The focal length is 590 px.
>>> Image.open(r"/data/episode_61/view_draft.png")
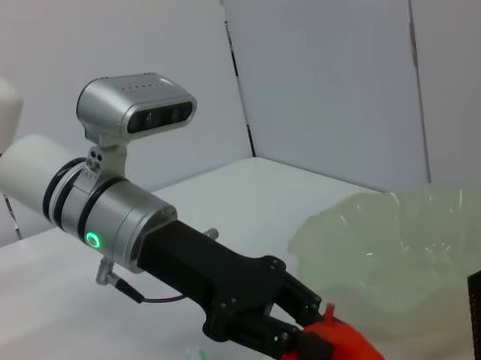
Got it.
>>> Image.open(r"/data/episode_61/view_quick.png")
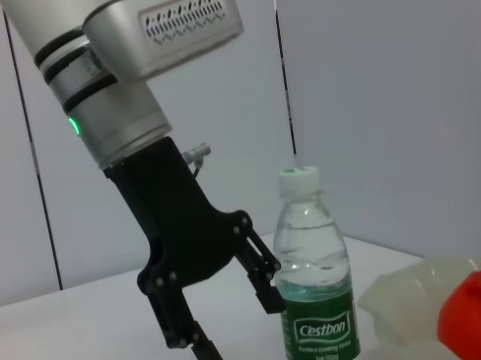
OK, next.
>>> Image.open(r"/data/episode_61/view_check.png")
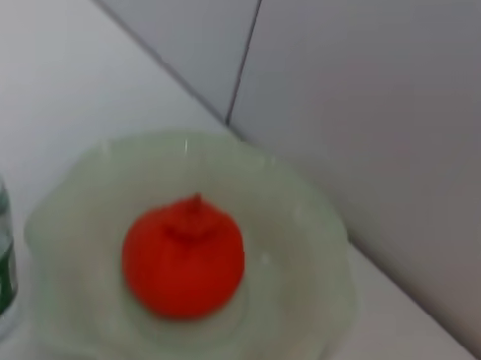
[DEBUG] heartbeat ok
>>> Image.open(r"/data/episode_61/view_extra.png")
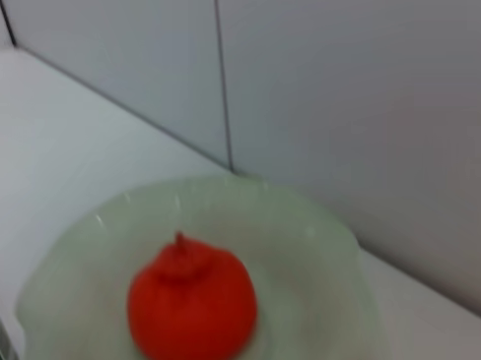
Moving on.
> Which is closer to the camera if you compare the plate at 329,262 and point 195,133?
The plate at 329,262
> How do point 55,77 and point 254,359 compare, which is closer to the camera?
Point 254,359
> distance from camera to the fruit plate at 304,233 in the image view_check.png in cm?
45.0 centimeters
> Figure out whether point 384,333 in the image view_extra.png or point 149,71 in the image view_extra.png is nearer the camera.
Point 384,333 in the image view_extra.png
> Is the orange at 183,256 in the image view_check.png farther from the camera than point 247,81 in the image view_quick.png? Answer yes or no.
No
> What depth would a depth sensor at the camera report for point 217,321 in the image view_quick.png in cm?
66.3 centimeters
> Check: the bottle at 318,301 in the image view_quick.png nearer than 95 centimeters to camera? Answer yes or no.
Yes
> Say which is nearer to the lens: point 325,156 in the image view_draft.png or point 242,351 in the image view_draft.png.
Point 242,351 in the image view_draft.png
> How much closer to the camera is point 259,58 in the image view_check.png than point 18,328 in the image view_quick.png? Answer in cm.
22.6 centimeters
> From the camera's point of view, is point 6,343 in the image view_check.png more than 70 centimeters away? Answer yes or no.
No
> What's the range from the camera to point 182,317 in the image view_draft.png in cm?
58.0 centimeters
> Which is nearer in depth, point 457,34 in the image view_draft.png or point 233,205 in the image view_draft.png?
Point 457,34 in the image view_draft.png
